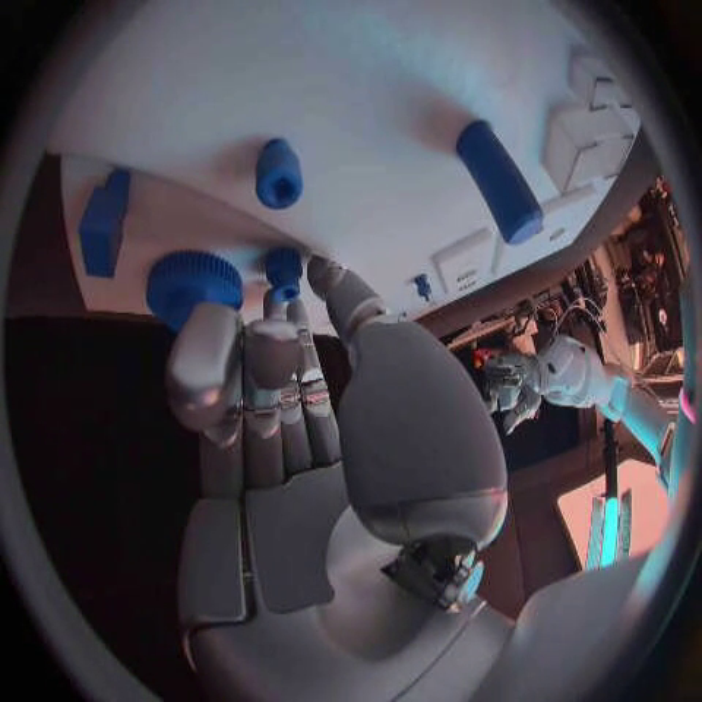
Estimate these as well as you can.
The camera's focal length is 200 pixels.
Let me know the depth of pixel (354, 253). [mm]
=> 117 millimeters.
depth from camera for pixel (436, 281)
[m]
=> 0.200 meters.
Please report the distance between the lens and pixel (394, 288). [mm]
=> 192 millimeters.
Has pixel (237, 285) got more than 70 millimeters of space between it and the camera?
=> Yes.
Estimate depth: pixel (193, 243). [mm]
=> 73 millimeters.
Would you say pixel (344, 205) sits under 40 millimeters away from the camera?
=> No.
